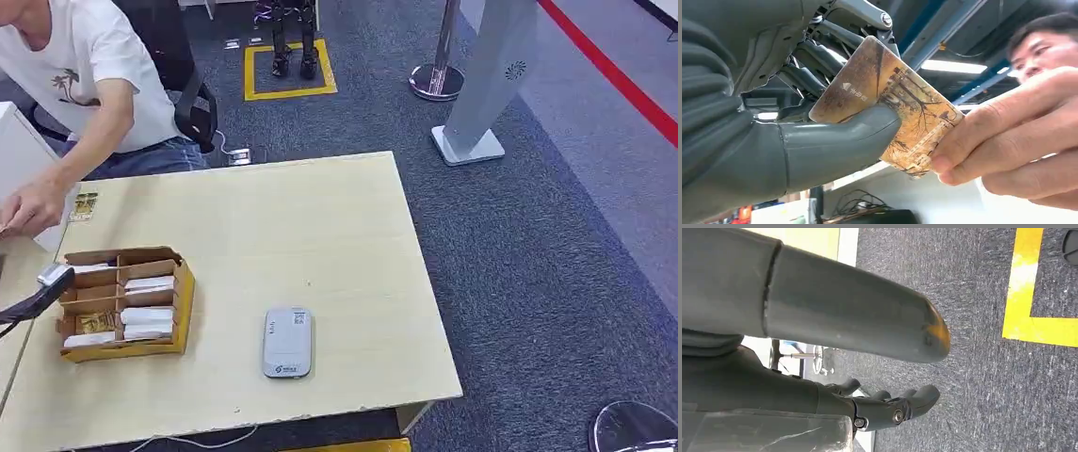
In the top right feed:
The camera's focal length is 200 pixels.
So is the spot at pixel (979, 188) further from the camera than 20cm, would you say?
yep
